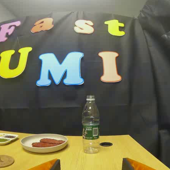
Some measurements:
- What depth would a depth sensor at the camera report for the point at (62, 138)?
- About 51.9 cm.
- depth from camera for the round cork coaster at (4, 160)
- About 25.7 cm.
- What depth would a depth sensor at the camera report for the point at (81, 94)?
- About 91.0 cm.
